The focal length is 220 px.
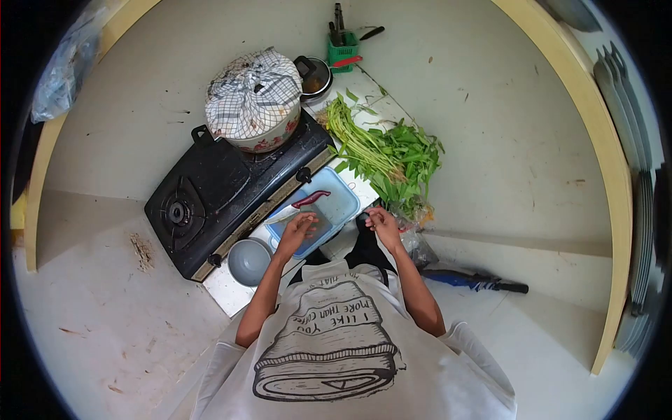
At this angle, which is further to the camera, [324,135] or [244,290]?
[244,290]

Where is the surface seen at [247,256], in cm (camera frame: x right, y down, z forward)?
(-34.0, 13.8, 72.0)

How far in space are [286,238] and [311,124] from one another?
0.37 metres

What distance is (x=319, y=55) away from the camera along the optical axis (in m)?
0.69

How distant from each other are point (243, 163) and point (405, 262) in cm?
54.7

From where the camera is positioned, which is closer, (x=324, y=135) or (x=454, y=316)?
(x=324, y=135)

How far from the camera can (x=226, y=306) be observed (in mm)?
732

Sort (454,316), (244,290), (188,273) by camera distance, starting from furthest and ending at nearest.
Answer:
(454,316) > (244,290) > (188,273)

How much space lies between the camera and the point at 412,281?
0.48 m

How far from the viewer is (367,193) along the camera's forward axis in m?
0.77

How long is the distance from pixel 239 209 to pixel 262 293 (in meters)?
0.29

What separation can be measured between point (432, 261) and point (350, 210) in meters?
1.10

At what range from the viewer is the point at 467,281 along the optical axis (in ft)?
3.26

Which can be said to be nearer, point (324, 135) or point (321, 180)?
point (324, 135)

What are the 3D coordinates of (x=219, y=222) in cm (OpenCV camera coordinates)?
(-38.6, 1.3, 60.9)

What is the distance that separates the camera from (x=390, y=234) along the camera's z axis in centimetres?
57.2

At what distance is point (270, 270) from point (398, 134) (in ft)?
1.82

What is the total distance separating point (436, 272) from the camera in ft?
4.42

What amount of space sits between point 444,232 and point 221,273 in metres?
1.21

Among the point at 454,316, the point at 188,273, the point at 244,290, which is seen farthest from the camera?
the point at 454,316

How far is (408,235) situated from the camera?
5.186 feet

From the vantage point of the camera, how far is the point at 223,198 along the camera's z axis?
1.977 ft

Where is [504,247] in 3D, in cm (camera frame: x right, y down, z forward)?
(70.9, 12.8, 72.8)
